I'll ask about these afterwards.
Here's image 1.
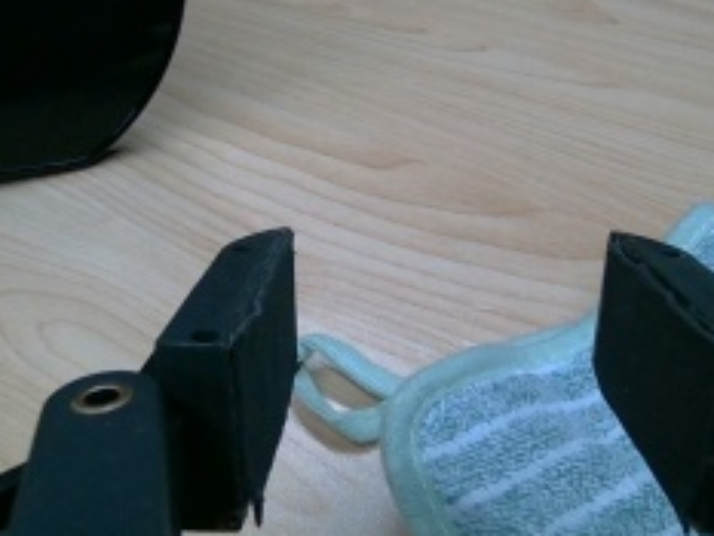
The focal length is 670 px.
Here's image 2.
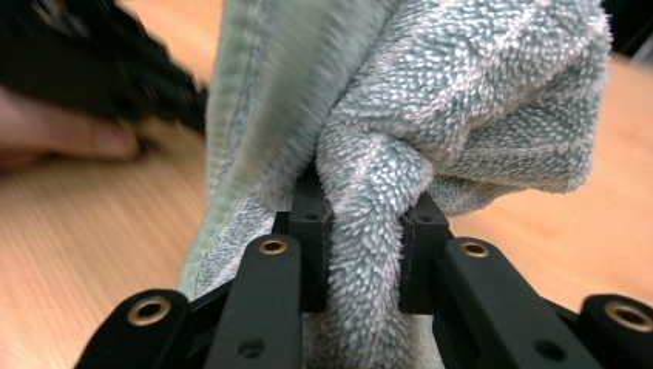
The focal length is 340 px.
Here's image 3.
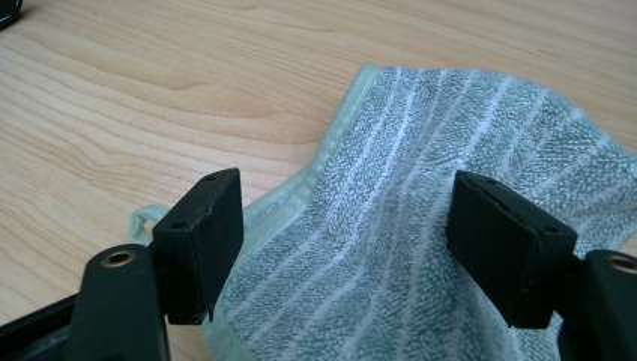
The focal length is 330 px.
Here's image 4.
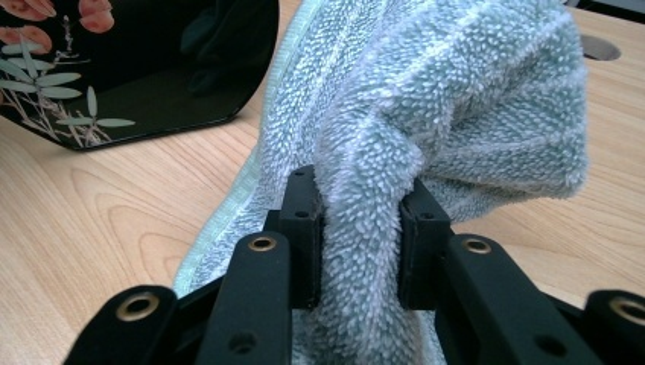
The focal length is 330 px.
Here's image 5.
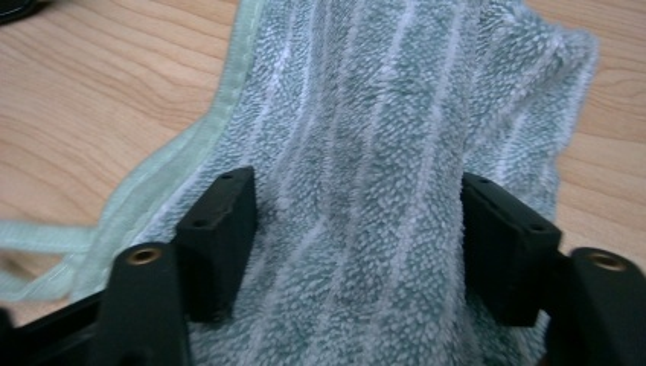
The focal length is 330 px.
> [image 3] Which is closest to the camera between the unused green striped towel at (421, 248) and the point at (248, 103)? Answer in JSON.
{"value": "unused green striped towel at (421, 248)"}
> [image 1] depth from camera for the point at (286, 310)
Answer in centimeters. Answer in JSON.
{"value_cm": 9.6}
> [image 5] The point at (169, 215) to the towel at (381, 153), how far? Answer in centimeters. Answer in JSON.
{"value_cm": 5.9}
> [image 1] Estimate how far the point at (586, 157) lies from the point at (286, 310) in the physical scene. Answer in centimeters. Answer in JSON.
{"value_cm": 19.3}
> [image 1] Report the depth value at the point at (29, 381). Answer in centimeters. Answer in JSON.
{"value_cm": 19.0}
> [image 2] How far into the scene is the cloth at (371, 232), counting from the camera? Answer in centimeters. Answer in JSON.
{"value_cm": 7.8}
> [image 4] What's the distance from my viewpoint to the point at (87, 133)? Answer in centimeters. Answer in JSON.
{"value_cm": 20.3}
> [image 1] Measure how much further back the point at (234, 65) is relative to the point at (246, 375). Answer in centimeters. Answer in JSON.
{"value_cm": 23.2}
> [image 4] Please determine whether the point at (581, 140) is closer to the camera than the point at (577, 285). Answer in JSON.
{"value": true}
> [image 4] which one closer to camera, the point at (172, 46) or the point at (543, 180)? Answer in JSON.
{"value": "point at (543, 180)"}
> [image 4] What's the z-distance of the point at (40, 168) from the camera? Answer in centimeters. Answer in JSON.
{"value_cm": 20.5}
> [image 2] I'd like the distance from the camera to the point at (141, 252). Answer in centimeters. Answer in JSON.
{"value_cm": 16.4}
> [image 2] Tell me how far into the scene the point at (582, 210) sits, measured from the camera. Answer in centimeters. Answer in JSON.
{"value_cm": 21.5}
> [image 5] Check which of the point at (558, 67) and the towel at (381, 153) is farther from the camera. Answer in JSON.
{"value": "point at (558, 67)"}
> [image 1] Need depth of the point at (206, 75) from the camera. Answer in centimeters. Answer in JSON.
{"value_cm": 30.3}
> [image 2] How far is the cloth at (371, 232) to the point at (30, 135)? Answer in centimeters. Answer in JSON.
{"value_cm": 16.2}
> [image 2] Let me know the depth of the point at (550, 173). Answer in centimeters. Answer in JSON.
{"value_cm": 9.3}
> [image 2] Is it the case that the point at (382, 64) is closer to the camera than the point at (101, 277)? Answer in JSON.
{"value": true}
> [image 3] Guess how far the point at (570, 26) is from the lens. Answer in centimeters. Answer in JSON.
{"value_cm": 28.5}
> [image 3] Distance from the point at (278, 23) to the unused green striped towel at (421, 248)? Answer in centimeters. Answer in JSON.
{"value_cm": 21.1}
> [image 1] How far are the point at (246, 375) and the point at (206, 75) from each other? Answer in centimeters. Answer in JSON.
{"value_cm": 25.4}
